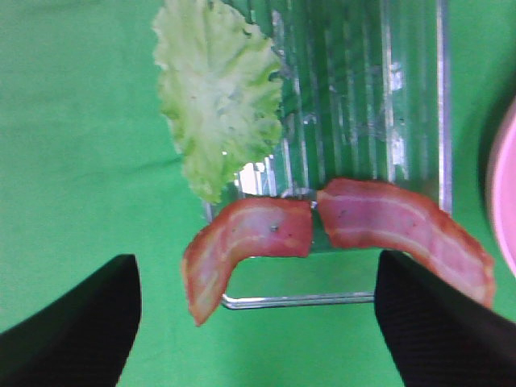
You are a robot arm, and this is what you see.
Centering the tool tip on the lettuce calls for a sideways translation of 2.0 cm left.
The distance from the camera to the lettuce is 24.1 cm.
